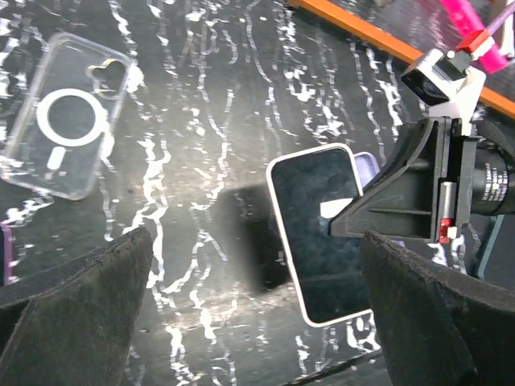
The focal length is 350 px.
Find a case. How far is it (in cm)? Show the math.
Position in the image: (71, 108)
Opposite edges: (41, 190), (94, 43)
Apparent size = √((94 − 41)² + (190 − 43)²) = 156 px
Real size ≈ 15.4 cm
Depth = focal length × real size ÷ apparent size = 350 × 15.4 ÷ 156 = 34.6 cm
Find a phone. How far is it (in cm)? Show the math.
Position in the image: (312, 176)
Opposite edges: (306, 150), (346, 318)
Apparent size = √((346 − 306)² + (318 − 150)²) = 173 px
Real size ≈ 14.8 cm
Depth = focal length × real size ÷ apparent size = 350 × 14.8 ÷ 173 = 29.9 cm
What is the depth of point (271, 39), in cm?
41.3
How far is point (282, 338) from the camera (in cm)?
37.6
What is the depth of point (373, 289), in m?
0.133
